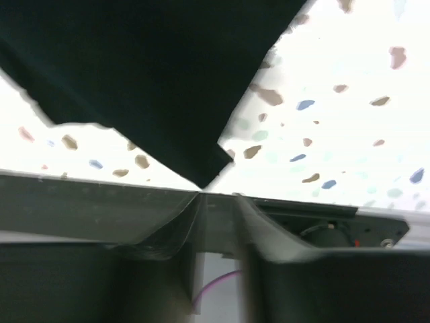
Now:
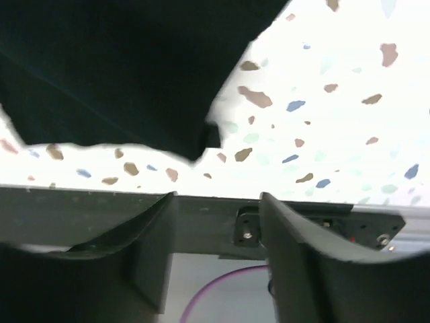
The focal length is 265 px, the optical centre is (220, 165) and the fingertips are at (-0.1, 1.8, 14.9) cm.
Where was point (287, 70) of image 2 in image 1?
[299, 69]
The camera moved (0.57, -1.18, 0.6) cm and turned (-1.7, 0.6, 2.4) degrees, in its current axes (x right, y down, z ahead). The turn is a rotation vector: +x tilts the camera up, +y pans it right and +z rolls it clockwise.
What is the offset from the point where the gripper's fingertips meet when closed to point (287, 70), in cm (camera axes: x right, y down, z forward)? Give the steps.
In image 1: (299, 69)
Lens distortion: small
Without the rotation = (299, 69) rotated by (1.7, -0.6, -2.4) degrees = (293, 57)
Disparity in y = 57 - 70 = -13 px
Pixels from centre = 57 - 165 = -108 px
Depth = (focal length × move down - pixels from centre × move ahead) / disparity = (265 × (-1.18) - (-108) × 0.6) / (-13) = (-312.7 - (-64.8)) / (-13) = -247.9 / (-13) = 19.1 cm
Right of the camera = (x - centre x) × depth / focal length = (287 - 220) × 19.1 / 265 = 4.8 cm
Down from the camera = (y - centre y) × depth / focal length = (70 - 165) × 19.1 / 265 = -6.8 cm
Offset = (right, down, depth) - fingertips = (4.8, -6.8, 19.1) - (-0.1, 1.8, 14.9) = (4.9, -8.6, 4.2) cm
Between the fingers? no
